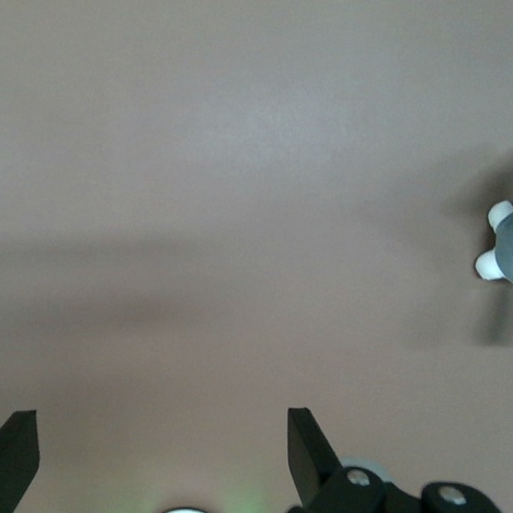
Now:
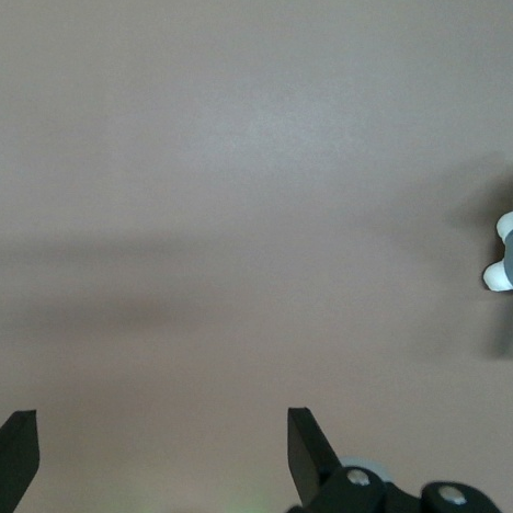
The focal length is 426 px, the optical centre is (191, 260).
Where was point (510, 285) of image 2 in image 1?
[501, 273]
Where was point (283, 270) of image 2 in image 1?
[280, 259]
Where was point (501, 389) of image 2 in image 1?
[493, 376]
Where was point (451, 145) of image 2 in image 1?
[443, 137]
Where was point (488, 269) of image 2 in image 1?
[480, 257]
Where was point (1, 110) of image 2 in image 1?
[5, 104]
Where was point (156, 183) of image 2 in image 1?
[156, 175]
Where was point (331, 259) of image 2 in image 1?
[327, 248]
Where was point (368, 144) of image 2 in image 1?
[363, 136]
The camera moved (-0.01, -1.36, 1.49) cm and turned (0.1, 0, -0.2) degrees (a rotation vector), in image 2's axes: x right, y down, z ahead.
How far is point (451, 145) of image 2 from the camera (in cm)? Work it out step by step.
In image 1: (443, 137)
Lens distortion: small
With the camera's turn undone = (443, 137) rotated by (-0.1, 0, 0.2) degrees = (443, 139)
Shift in x = 443 − 451 = -8 px, too small to triangulate
Depth by eye ≈ 56.1 cm
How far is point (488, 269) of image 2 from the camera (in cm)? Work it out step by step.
In image 1: (480, 257)
Lens distortion: small
With the camera's turn undone = (480, 257) rotated by (-0.1, 0, 0.2) degrees = (480, 259)
Shift in y = 259 − 269 = -10 px
Pixels from centre = 259 − 260 = -1 px
Depth = (focal length × move down − pixels from centre × move ahead) ÷ shift = (426 × (-1.36) − (-1) × 1.49) ÷ (-10) = (-579.36 − (-1.49)) ÷ (-10) = -577.87 ÷ (-10) = 57.8 cm
